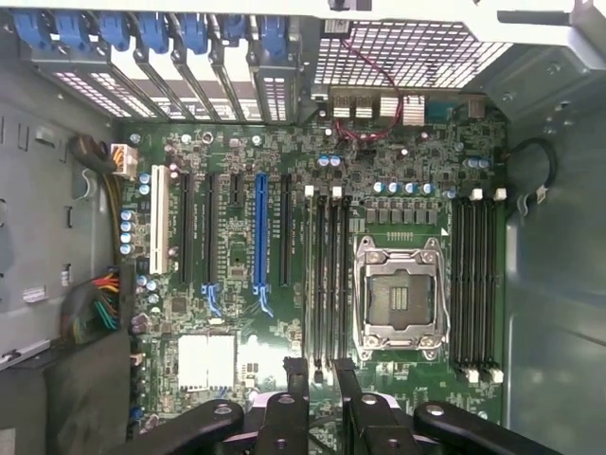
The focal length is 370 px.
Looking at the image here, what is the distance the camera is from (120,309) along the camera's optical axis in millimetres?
286

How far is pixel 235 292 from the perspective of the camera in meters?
0.31

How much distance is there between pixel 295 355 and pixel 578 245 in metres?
0.22

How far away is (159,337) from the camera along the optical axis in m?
0.31

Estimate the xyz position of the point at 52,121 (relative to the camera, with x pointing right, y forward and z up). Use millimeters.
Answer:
(-156, 230, 69)

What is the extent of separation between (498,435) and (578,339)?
0.20 metres

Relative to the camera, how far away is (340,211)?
0.31 meters

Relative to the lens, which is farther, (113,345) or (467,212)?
(467,212)

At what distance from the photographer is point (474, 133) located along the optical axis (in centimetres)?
32.0

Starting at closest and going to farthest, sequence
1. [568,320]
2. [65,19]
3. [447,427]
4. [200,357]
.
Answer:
1. [447,427]
2. [65,19]
3. [568,320]
4. [200,357]

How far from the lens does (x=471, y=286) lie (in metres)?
0.31

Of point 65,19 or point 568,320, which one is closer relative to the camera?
point 65,19

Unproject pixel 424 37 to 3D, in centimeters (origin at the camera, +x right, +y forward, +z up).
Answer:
(6.9, 20.8, 10.9)

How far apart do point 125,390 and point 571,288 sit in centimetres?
32.5

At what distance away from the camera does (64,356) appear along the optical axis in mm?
213

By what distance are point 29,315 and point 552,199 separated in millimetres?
349

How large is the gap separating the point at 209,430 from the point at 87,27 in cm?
20.5

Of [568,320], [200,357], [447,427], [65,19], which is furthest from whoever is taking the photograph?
[200,357]

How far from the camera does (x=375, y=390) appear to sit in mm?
314

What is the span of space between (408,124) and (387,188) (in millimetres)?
54

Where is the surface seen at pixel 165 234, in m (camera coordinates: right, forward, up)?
(-0.111, 0.303, -0.002)

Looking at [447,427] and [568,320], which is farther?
[568,320]

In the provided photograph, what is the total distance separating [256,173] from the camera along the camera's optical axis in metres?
0.30
